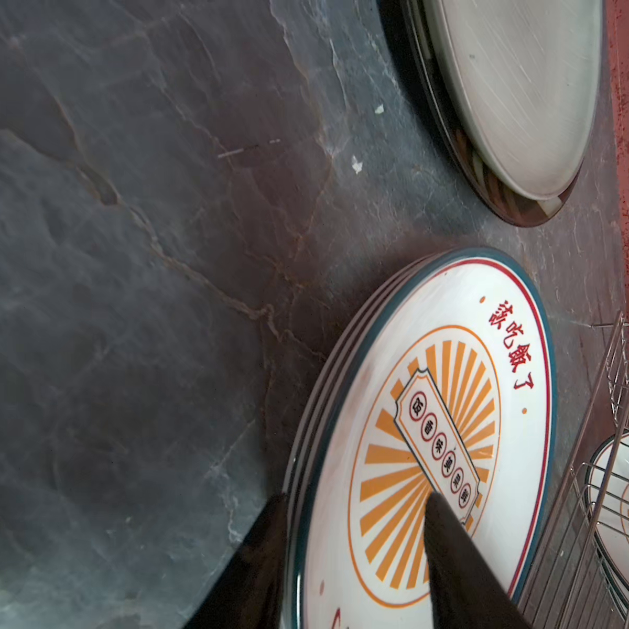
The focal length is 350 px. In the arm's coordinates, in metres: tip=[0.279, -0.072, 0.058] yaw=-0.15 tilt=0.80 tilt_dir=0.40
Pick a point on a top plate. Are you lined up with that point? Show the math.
Top plate: at (518, 51)
Going straight down, the gripper lands at: (320, 494)
Gap right in the picture ~ 0.155 m
Gap up in the picture ~ 0.183 m
Picture right, in the arm's axes = (cos(yaw), sin(yaw)) = (cos(-0.15), sin(-0.15)) = (0.989, -0.149)
Picture up, in the arm's axes = (-sin(yaw), cos(yaw)) = (0.149, 0.989)
Move = gap right * picture right + gap up * picture up = 0.155 * (0.989, -0.149) + 0.183 * (0.149, 0.989) = (0.181, 0.158) m
Target = tip + move = (0.279, -0.072) + (0.181, 0.158) = (0.460, 0.086) m
Distance to move = sqrt(0.181**2 + 0.158**2) = 0.240 m
Lined up (within 0.02 m)? 0.240 >= 0.02, so no
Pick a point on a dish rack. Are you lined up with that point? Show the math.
Dish rack: at (560, 577)
Going straight down, the gripper lands at: (320, 494)
Gap right in the picture ~ 0.320 m
Gap up in the picture ~ -0.222 m
Picture right, in the arm's axes = (cos(yaw), sin(yaw)) = (cos(-0.15), sin(-0.15)) = (0.989, -0.149)
Picture up, in the arm's axes = (-sin(yaw), cos(yaw)) = (0.149, 0.989)
Move = gap right * picture right + gap up * picture up = 0.320 * (0.989, -0.149) + (-0.222) * (0.149, 0.989) = (0.283, -0.267) m
Target = tip + move = (0.279, -0.072) + (0.283, -0.267) = (0.562, -0.339) m
Distance to move = sqrt(0.283**2 + (-0.267)**2) = 0.389 m
Lined up (within 0.02 m)? 0.389 >= 0.02, so no
